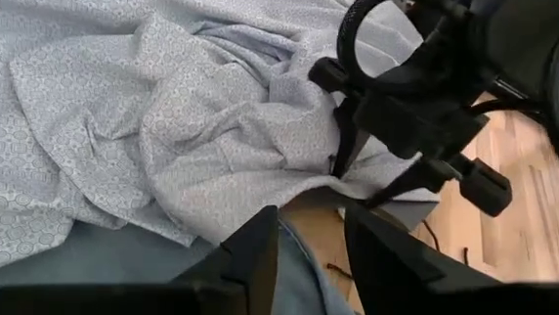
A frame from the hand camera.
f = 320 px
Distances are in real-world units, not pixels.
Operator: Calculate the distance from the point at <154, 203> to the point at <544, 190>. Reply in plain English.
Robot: The distance is about 22 inches.
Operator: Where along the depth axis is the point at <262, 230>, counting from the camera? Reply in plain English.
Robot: I'd estimate 3 inches.
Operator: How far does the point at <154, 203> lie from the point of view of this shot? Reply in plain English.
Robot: Somewhere near 9 inches.
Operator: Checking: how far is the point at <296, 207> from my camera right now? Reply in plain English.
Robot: The depth is 12 inches.
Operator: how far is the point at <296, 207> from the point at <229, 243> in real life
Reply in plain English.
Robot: They're about 9 inches apart.
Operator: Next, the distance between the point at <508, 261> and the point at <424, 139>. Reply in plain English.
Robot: Approximately 12 inches.
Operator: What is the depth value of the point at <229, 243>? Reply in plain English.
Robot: 3 inches from the camera.
